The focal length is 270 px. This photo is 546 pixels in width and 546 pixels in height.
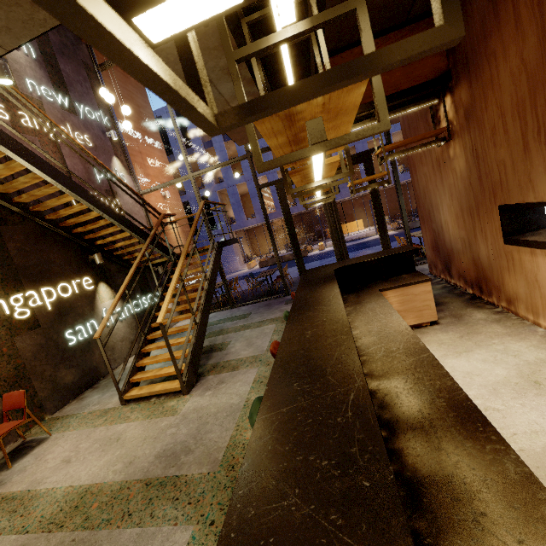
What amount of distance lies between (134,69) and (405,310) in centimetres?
475

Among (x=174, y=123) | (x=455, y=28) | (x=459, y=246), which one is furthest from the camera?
(x=174, y=123)

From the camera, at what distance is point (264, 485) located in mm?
1067

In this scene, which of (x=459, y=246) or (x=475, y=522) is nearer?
(x=475, y=522)

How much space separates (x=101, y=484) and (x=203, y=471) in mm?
1248

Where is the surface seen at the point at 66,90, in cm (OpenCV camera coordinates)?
(-554, -492, 734)

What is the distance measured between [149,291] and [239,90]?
28.0 ft

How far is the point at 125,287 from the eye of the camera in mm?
5324

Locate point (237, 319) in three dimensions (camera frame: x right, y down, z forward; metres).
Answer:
(-1.03, 1.35, 7.94)

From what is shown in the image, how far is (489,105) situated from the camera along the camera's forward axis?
3496 millimetres

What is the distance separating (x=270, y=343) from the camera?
556cm

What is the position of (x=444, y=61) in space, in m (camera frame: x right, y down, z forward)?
(2.61, -3.20, 4.14)

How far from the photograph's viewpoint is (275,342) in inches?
118

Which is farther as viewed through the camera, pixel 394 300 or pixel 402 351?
pixel 394 300

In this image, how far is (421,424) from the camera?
1634 mm

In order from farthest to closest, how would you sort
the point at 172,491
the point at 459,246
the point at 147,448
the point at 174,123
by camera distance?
the point at 174,123 > the point at 459,246 > the point at 147,448 > the point at 172,491

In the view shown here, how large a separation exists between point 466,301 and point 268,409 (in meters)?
4.91

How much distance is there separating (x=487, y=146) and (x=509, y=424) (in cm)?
344

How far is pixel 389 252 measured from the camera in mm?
5070

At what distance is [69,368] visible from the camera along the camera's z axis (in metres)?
5.61

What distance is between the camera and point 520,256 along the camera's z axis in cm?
361

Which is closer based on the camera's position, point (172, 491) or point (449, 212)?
point (172, 491)

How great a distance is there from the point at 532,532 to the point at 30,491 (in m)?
4.70
